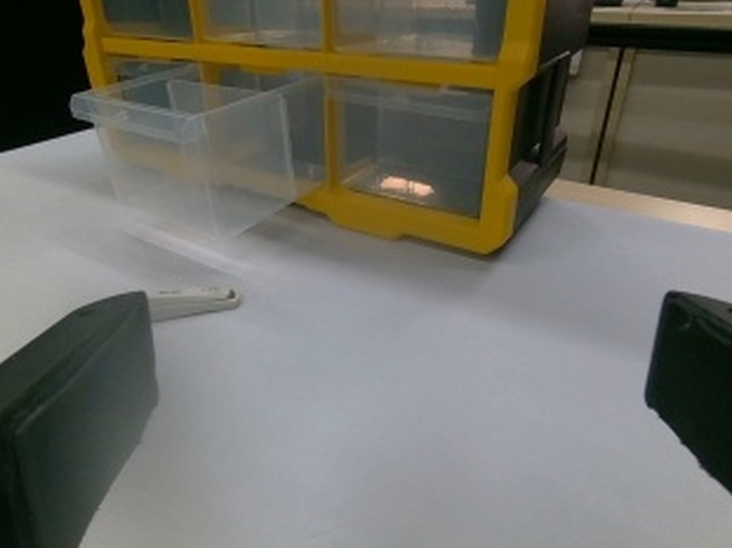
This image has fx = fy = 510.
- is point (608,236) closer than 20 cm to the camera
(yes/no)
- No
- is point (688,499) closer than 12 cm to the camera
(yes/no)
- No
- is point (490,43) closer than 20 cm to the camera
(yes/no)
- No
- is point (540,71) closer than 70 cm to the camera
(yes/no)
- Yes
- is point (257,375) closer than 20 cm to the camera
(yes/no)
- No
